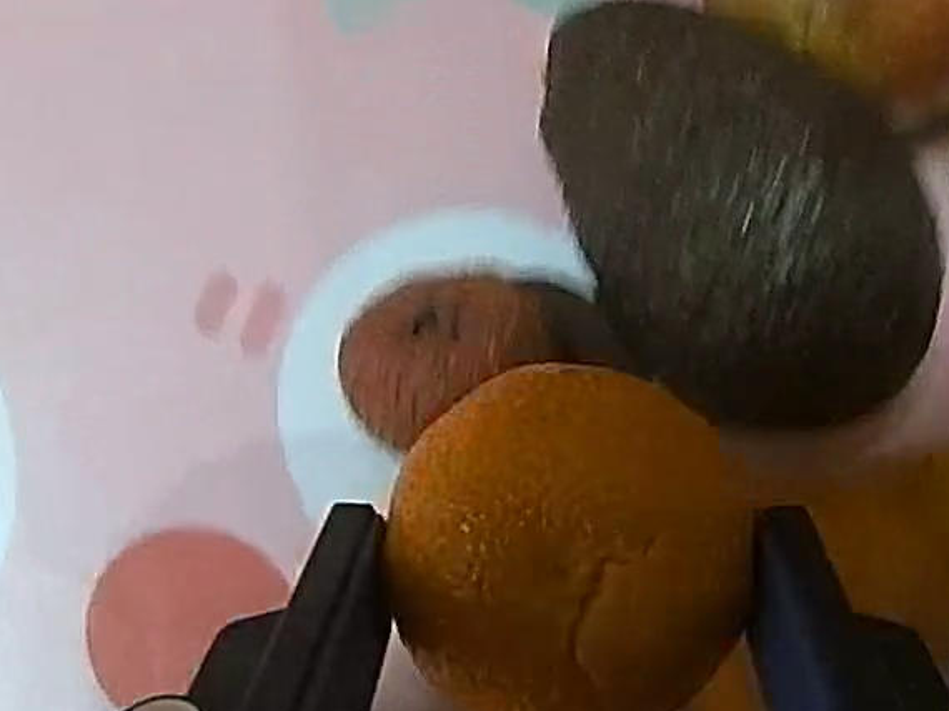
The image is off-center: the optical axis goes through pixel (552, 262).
Operator: Suppose the camera sits at the origin with axes x right, y down, z forward. Where, in centimeters, is the dark avocado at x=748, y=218?
Robot: (2.7, -0.8, 14.3)
